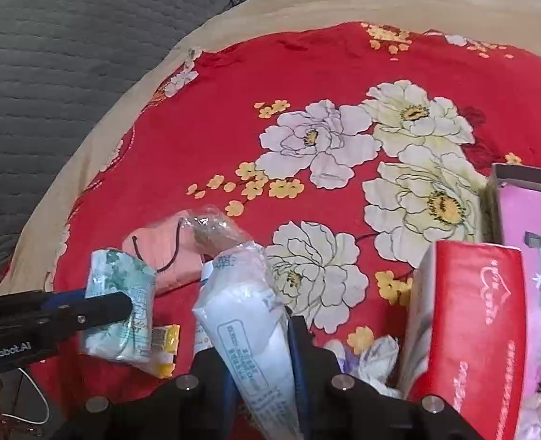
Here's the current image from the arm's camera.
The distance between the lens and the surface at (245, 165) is 383 millimeters.
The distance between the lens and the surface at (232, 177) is 376 millimeters.
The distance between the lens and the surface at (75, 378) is 269 millimeters.
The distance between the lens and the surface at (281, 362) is 92 millimeters.
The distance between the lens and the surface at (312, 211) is 307 millimeters.
